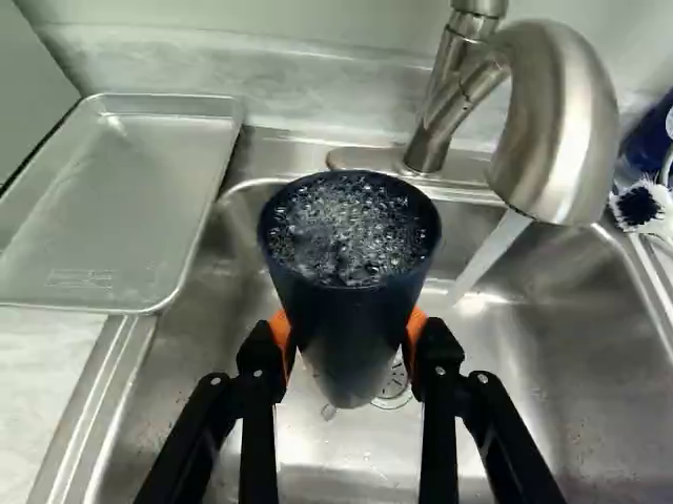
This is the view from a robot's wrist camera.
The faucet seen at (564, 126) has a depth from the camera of 10.0 centimeters.
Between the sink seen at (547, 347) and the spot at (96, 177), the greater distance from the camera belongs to the sink seen at (547, 347).
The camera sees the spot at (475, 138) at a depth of 39.8 centimeters.
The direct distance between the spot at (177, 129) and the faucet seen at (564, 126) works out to 45.0 centimeters.
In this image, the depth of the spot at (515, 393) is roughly 42.3 centimeters.
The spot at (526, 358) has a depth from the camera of 43.8 centimeters.
